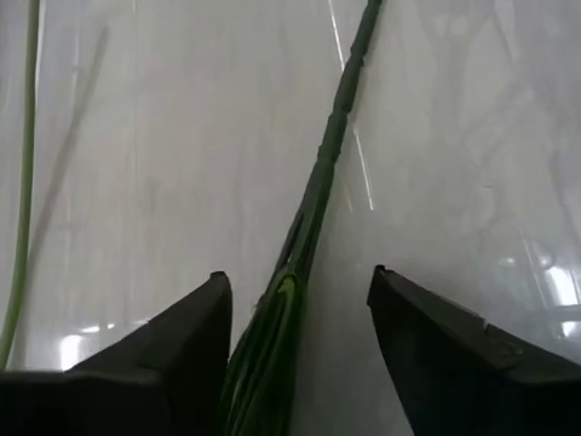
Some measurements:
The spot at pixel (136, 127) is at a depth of 16.5 cm.
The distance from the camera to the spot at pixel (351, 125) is 12.9 cm.
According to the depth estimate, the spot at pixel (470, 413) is 6.5 cm from the camera.
